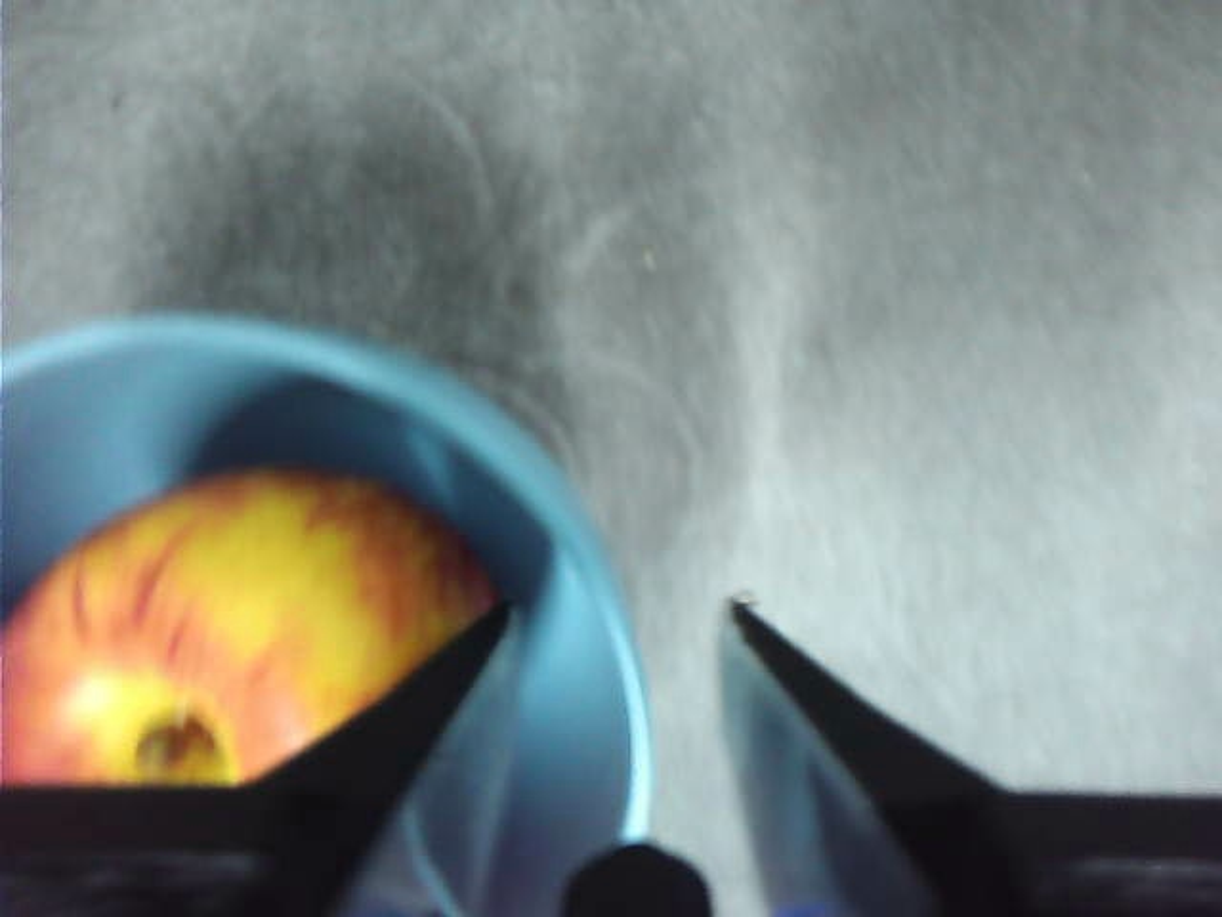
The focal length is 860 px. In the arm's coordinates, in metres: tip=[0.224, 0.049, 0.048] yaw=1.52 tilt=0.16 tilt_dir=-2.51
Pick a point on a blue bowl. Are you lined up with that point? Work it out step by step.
Blue bowl: at (585, 669)
Going straight down, the gripper lands at: (625, 622)
Offset right in the image ≈ -0.007 m
Offset up in the image ≈ -0.013 m
Image right, in the arm's axes = (cos(yaw), sin(yaw)) = (cos(1.52), sin(1.52)) = (0.051, 0.999)
Image up, in the arm's axes = (-sin(yaw), cos(yaw)) = (-0.999, 0.051)
Move = offset right * image right + offset up * image up = -0.007 * (0.051, 0.999) + (-0.013) * (-0.999, 0.051) = (0.013, -0.008) m
New position = tip + move = (0.224, 0.049) + (0.013, -0.008) = (0.237, 0.041) m
Length of the move = sqrt(0.013^2 + (-0.008)^2) = 0.015 m
Lined up (within 0.02 m)? 0.015 < 0.02, so yes
